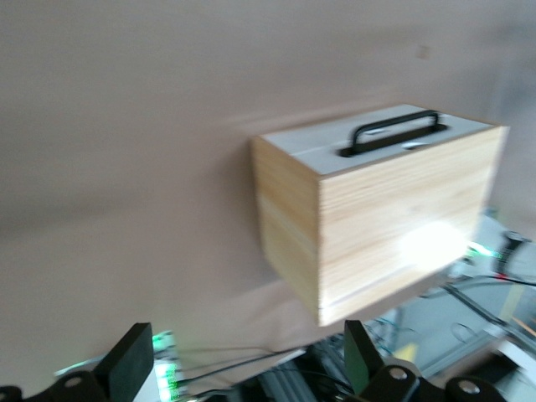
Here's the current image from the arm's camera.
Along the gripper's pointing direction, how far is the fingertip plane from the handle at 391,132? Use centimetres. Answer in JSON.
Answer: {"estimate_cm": 34.1}
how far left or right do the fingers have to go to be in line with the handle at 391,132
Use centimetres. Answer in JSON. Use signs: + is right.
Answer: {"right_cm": 19.3}
